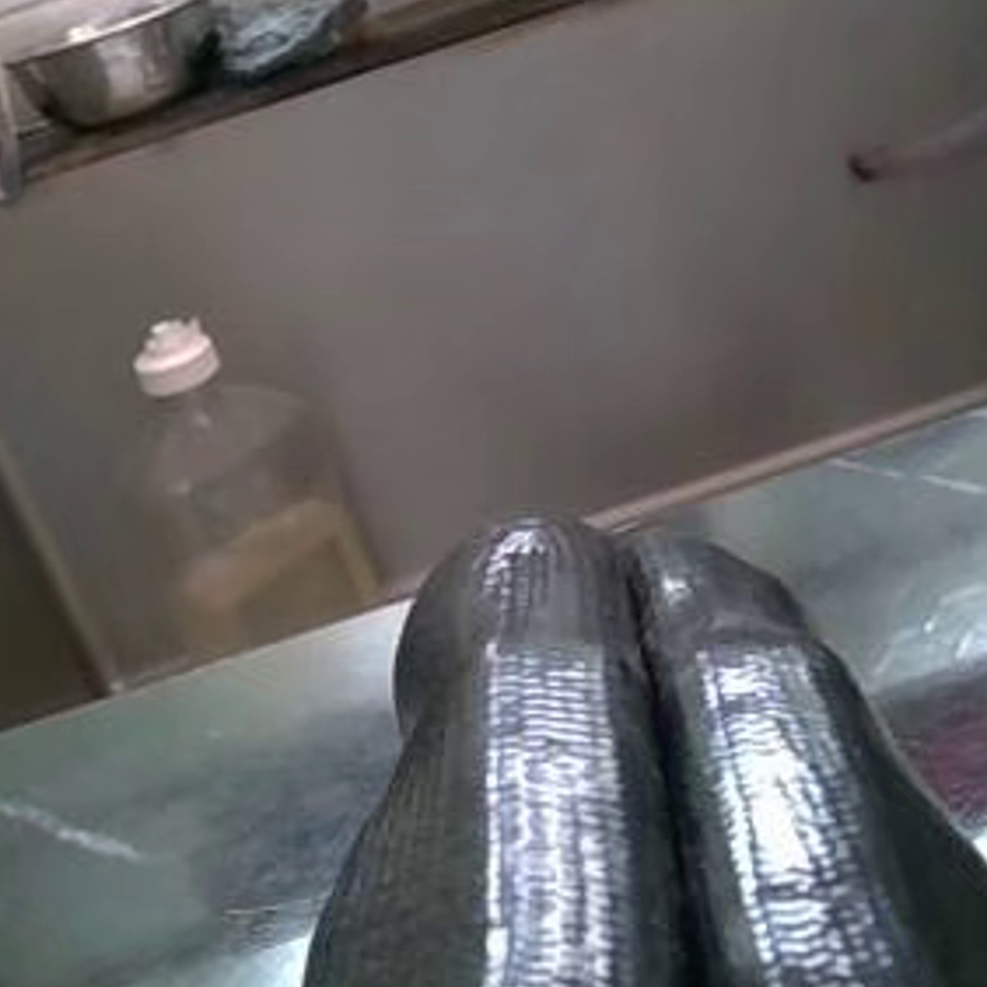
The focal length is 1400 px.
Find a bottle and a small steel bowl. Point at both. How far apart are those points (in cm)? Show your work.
Bottle: at (239, 470), depth ≈ 52.0 cm
Small steel bowl: at (117, 68), depth ≈ 52.7 cm
Gap across the image ≈ 16.0 cm
Depth gap = 52.7 - 52.0 = 0.7 cm
Distance = √(gap across the image² + depth gap²) = √(16.0² + 0.7²) = 16.0 cm
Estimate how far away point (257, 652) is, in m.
0.169
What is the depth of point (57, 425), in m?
0.571
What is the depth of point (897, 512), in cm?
15.4
